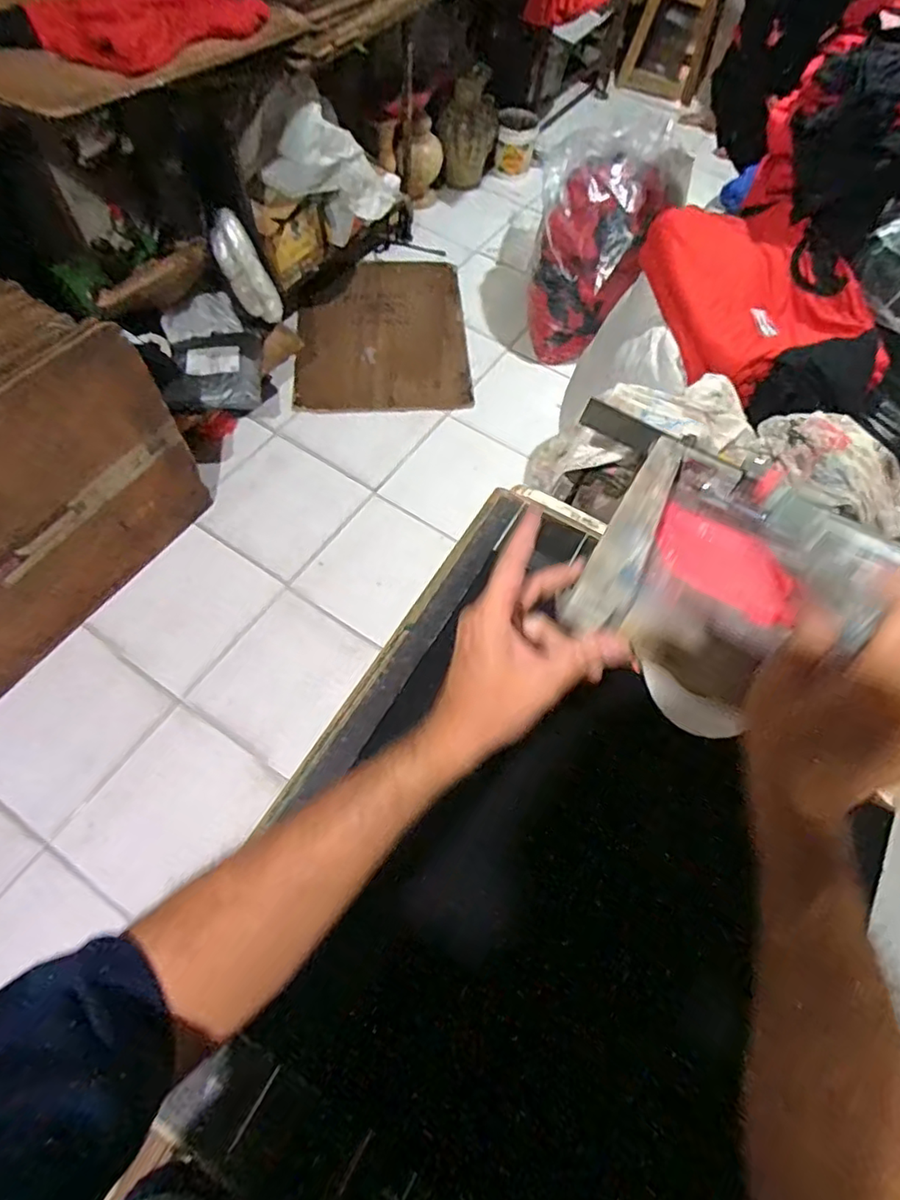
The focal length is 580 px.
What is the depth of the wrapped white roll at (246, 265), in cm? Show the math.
Endpoints: (217, 210), (276, 324)
True span ≈ 35.6 cm
Span in pixels = √((276 - 217)² + (324 - 210)²) = 128 px
Depth = focal length × true span / span in pixels = 580 × 35.6 / 128 = 161.3 cm
